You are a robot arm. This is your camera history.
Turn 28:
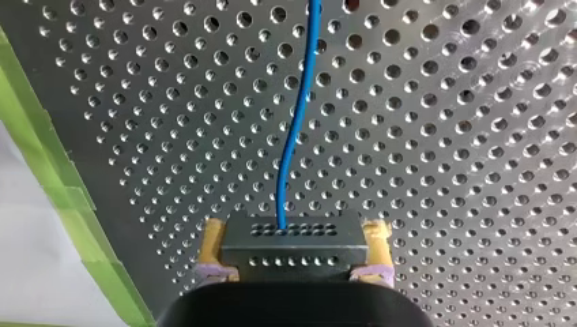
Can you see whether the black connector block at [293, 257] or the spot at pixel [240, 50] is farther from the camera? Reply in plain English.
the spot at pixel [240, 50]
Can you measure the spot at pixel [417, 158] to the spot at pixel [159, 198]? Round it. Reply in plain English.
My estimate is 20 centimeters.
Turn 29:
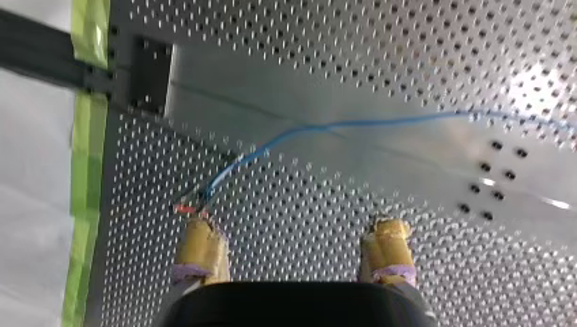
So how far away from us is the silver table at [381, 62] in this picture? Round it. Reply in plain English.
I'd say 48 centimeters.
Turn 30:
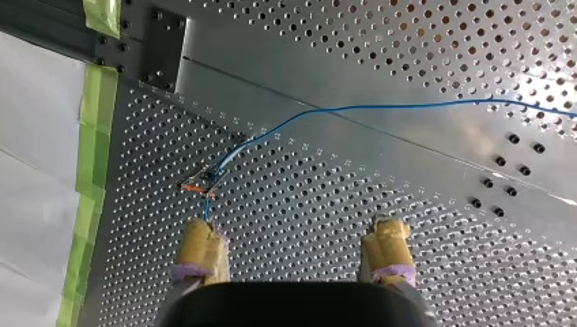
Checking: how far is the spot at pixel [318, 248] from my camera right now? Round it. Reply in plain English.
I'd say 60 centimeters.
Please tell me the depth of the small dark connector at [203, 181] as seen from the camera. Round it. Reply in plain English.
Roughly 60 centimeters from the viewpoint.
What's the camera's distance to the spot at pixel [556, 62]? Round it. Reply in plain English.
Roughly 44 centimeters from the viewpoint.
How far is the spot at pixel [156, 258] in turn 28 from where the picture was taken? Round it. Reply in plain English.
That's 38 centimeters.
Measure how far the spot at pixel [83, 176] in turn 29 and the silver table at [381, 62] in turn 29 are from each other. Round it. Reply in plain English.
It's about 46 centimeters.
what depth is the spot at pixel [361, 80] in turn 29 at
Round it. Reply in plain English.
The depth is 50 centimeters.
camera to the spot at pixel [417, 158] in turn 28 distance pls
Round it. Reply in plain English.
Estimated at 27 centimeters.
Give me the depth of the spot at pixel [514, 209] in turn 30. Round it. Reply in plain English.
I'd estimate 51 centimeters.
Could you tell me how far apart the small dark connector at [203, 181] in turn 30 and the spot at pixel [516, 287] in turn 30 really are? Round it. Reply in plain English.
Around 45 centimeters, point to point.
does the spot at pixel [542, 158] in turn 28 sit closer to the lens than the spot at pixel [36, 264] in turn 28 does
yes
